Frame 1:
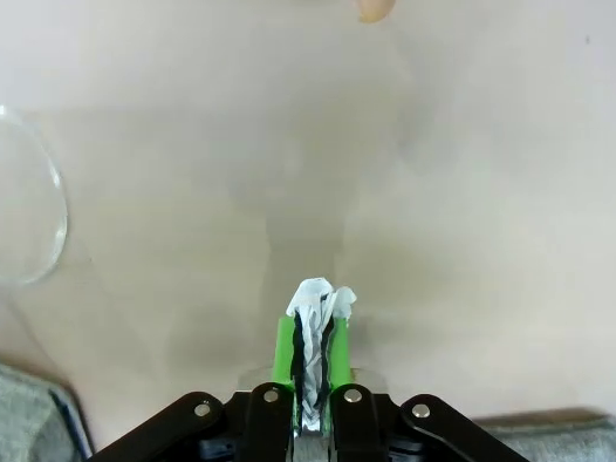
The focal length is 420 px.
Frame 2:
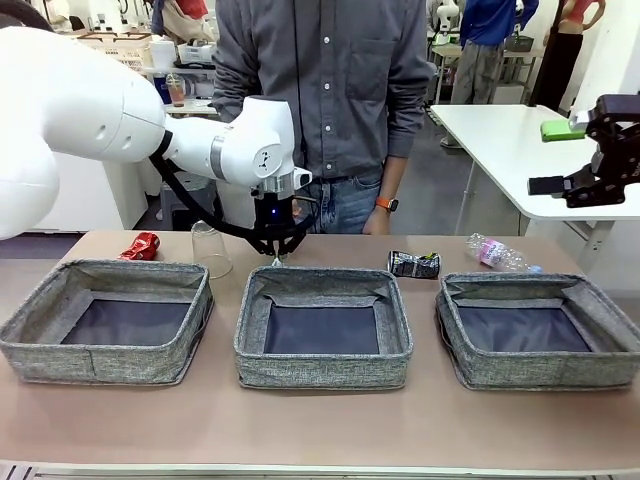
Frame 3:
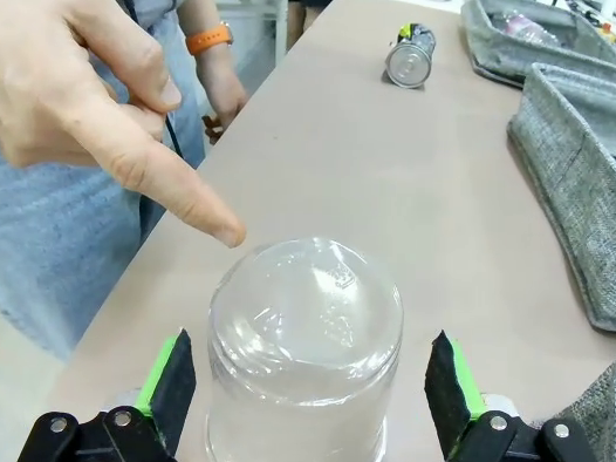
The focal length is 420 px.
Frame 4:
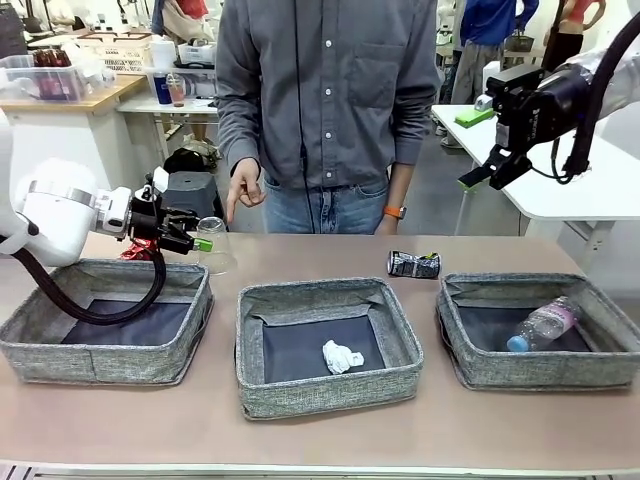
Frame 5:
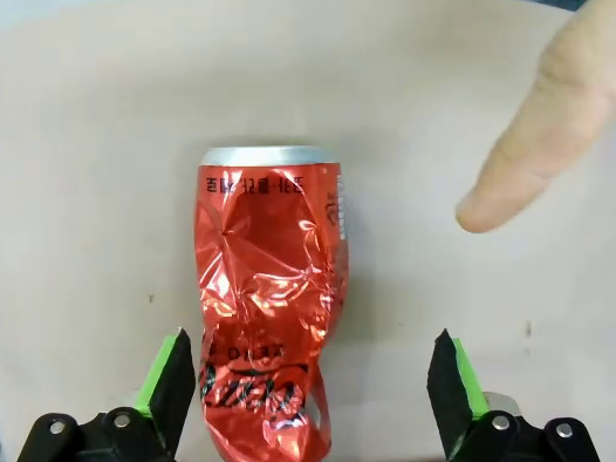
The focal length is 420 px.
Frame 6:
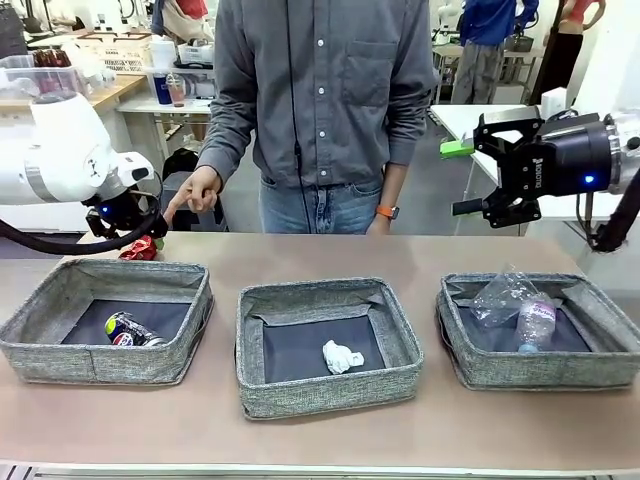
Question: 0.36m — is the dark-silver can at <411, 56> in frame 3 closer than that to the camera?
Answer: no

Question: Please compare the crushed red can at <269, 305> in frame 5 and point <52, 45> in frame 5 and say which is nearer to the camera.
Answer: the crushed red can at <269, 305> in frame 5

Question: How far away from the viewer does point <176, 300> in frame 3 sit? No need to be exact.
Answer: approximately 0.27m

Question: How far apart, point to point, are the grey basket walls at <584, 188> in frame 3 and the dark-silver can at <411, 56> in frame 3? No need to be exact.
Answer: approximately 0.31m

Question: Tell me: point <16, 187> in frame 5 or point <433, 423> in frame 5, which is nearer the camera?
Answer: point <16, 187> in frame 5

